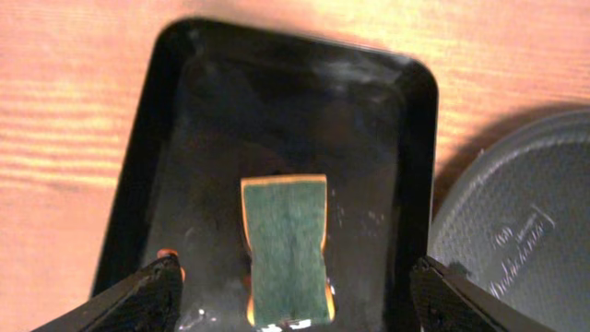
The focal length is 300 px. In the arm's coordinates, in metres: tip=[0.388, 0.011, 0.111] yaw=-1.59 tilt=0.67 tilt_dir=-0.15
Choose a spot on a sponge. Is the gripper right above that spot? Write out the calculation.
Sponge: pixel (287, 243)
Going straight down, the gripper lands at: (279, 251)
Gap right in the image ≈ 0.004 m
Gap up in the image ≈ 0.004 m
Image right, in the arm's axes = (cos(yaw), sin(yaw)) = (cos(-1.59), sin(-1.59)) = (-0.019, -1.000)
Image up, in the arm's axes = (-sin(yaw), cos(yaw)) = (1.000, -0.019)
Move = gap right × image right + gap up × image up = 0.004 × (-0.019, -1.000) + 0.004 × (1.000, -0.019) = (0.004, -0.004) m
Target = tip + move = (0.388, 0.011) + (0.004, -0.004) = (0.392, 0.007) m
Distance to move = √(0.004² + (-0.004)²) = 0.006 m
Lined up (within 0.02 m)? 0.006 < 0.02, so yes
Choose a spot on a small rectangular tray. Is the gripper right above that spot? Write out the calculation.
Small rectangular tray: pixel (185, 138)
Going straight down, the gripper lands at: (279, 251)
Gap right in the image ≈ -0.070 m
Gap up in the image ≈ 0.078 m
Image right, in the arm's axes = (cos(yaw), sin(yaw)) = (cos(-1.59), sin(-1.59)) = (-0.019, -1.000)
Image up, in the arm's axes = (-sin(yaw), cos(yaw)) = (1.000, -0.019)
Move = gap right × image right + gap up × image up = -0.070 × (-0.019, -1.000) + 0.078 × (1.000, -0.019) = (0.079, 0.069) m
Target = tip + move = (0.388, 0.011) + (0.079, 0.069) = (0.467, 0.080) m
Distance to move = √(0.079² + 0.069²) = 0.105 m
Lined up (within 0.02 m)? 0.105 ≥ 0.02, so no
